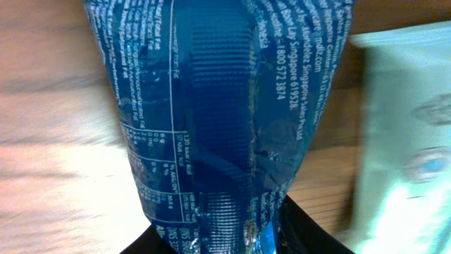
- the pale green tissue pack distance along gripper axis (centimeters): 2.0
- gripper lateral delta to the pale green tissue pack (centimeters): right 9.7
- shift to point the fingers at the blue wrapper (centimeters): left 0.0 / up 6.2
- EE-frame vertical error the pale green tissue pack (centimeters): down 2.8
